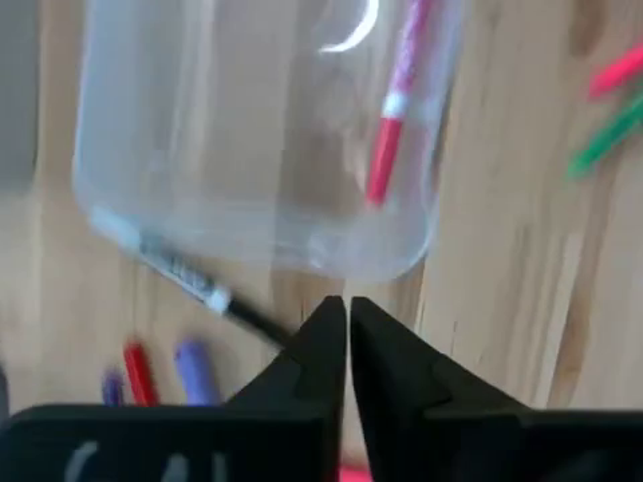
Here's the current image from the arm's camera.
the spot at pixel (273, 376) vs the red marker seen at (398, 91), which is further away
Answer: It would be the red marker seen at (398, 91).
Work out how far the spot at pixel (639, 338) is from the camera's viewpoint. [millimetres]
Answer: That's 255 millimetres.
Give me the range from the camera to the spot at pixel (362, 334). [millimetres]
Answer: I'd estimate 88 millimetres.
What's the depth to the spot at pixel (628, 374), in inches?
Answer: 10.2 inches from the camera.
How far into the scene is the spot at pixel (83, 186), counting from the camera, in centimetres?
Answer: I'd estimate 24.1 centimetres.
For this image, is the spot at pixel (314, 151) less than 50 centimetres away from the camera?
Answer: Yes
